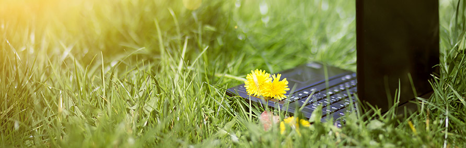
The range from the camera to the laptop keyboard at <323, 97> is 1099 millimetres.
